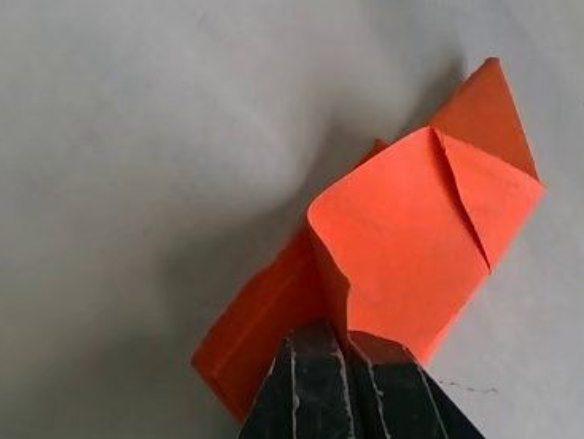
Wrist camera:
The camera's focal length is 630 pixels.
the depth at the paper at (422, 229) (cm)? 12.8 cm
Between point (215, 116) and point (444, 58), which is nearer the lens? point (215, 116)
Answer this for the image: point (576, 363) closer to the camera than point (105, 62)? no
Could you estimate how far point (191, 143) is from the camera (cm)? 10.4 cm
